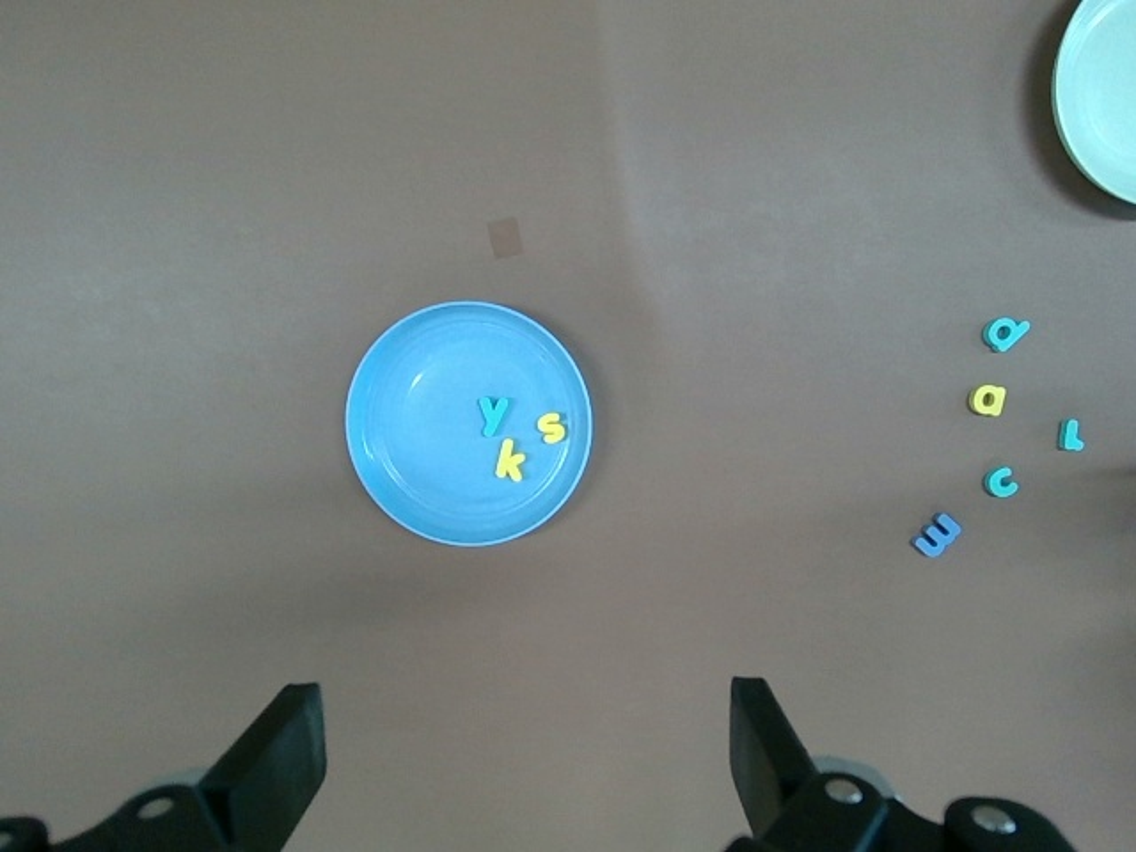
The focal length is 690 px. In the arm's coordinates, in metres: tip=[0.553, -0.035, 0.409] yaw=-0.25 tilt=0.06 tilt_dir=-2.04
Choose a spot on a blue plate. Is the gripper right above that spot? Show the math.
Blue plate: at (423, 453)
Spot straight below the gripper: (568, 436)
Offset right in the image ~ -0.121 m
Offset up in the image ~ -0.013 m
Image right, in the arm's axes = (cos(yaw), sin(yaw)) = (cos(-0.25), sin(-0.25)) = (0.969, -0.247)
Image up, in the arm's axes = (-sin(yaw), cos(yaw)) = (0.247, 0.969)
Move = offset right * image right + offset up * image up = -0.121 * (0.969, -0.247) + (-0.013) * (0.247, 0.969) = (-0.120, 0.017) m
Goal = tip + move = (0.553, -0.035) + (-0.120, 0.017) = (0.433, -0.018) m
Length of the move = sqrt((-0.120)**2 + 0.017**2) = 0.121 m
Lined up (within 0.02 m)? 0.121 >= 0.02, so no
